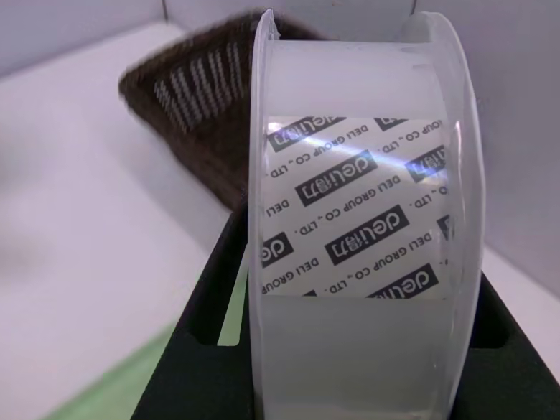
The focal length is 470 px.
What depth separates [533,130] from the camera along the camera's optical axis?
14.06 inches

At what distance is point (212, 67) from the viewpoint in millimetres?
499

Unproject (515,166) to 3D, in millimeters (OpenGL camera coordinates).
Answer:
(196, 36, -384)

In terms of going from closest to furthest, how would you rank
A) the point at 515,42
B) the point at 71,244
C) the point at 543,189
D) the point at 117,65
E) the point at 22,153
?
the point at 515,42
the point at 543,189
the point at 71,244
the point at 22,153
the point at 117,65

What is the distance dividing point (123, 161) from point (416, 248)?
476 mm

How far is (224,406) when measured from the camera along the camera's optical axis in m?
0.07

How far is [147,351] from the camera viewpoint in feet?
1.21

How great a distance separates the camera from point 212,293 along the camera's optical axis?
88 millimetres

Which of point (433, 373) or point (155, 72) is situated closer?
point (433, 373)

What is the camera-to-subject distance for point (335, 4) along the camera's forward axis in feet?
1.45

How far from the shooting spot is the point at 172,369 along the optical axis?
0.234ft

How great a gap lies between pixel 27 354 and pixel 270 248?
0.37 m

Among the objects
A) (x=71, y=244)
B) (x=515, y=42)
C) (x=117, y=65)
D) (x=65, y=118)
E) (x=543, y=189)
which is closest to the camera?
(x=515, y=42)

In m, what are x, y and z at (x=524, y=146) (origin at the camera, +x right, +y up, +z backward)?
(0.196, 0.051, -0.369)

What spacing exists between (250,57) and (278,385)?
49.3 cm

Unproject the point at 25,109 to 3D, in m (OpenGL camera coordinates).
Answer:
(-0.298, 0.117, -0.552)

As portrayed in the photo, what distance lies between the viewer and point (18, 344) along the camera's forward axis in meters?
0.37

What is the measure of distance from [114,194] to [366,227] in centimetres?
44.3

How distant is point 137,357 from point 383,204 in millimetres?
341

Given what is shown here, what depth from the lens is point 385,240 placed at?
7.0 cm

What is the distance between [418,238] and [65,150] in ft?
1.68

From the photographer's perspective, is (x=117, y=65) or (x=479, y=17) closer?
(x=479, y=17)

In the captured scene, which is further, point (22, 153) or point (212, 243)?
point (22, 153)
